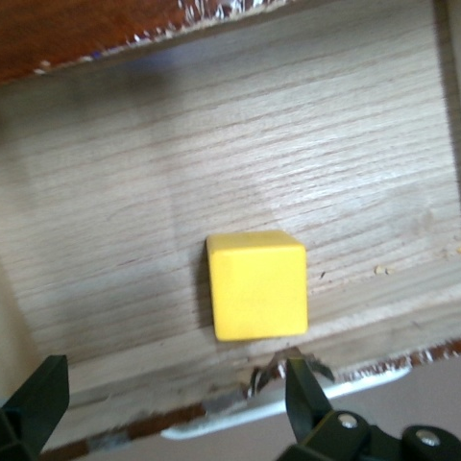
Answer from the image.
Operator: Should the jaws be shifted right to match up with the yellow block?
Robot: Yes.
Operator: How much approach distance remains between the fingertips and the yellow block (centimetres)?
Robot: The yellow block: 2.6 cm.
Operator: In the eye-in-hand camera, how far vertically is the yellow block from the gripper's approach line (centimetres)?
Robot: Looks like 3.9 cm up.
